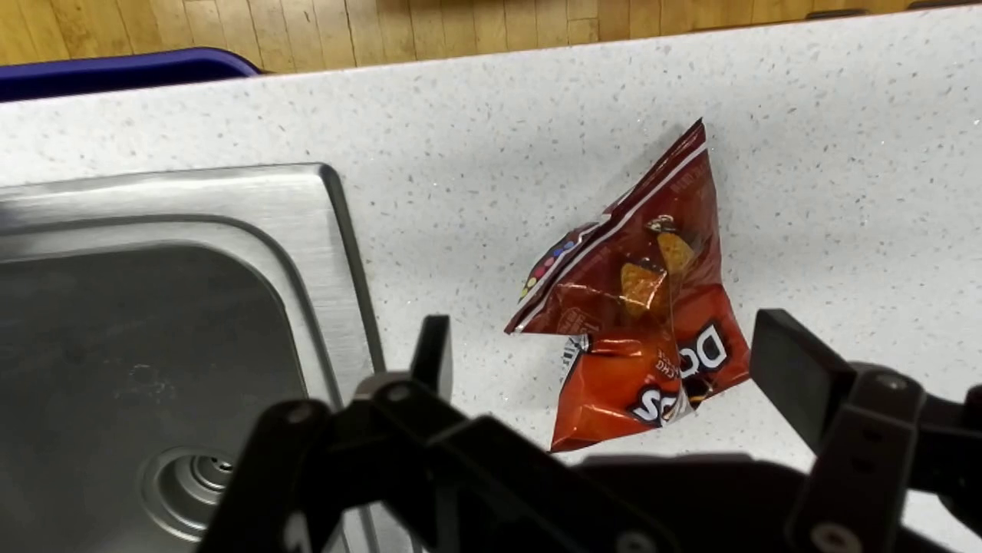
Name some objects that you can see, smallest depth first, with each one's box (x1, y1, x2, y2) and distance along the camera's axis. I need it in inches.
red chip bag: [506, 121, 749, 451], 9.9 in
stainless steel sink: [0, 165, 384, 553], 17.2 in
blue plastic bin: [0, 48, 262, 101], 24.6 in

